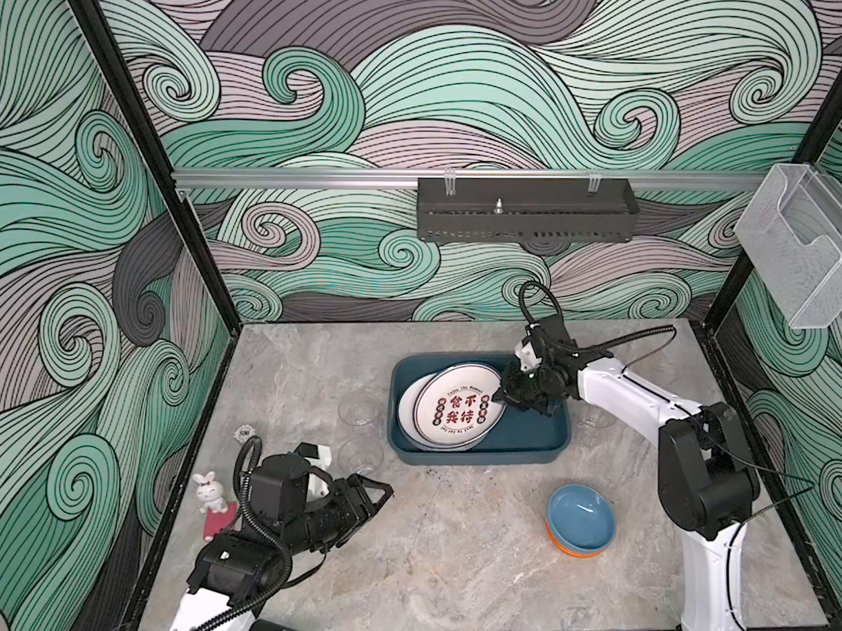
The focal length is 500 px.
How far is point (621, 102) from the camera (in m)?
0.894
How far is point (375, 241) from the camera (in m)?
1.121
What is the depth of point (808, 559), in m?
0.917
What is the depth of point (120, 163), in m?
0.866
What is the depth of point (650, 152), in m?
0.967
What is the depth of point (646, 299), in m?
1.253
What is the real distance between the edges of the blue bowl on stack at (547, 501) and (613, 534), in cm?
12.0
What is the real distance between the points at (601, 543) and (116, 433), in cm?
82.9
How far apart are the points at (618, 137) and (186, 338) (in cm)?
96.4
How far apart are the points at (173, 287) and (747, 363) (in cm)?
127.0
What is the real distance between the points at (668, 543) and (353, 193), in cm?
90.2
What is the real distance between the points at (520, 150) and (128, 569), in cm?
104.1
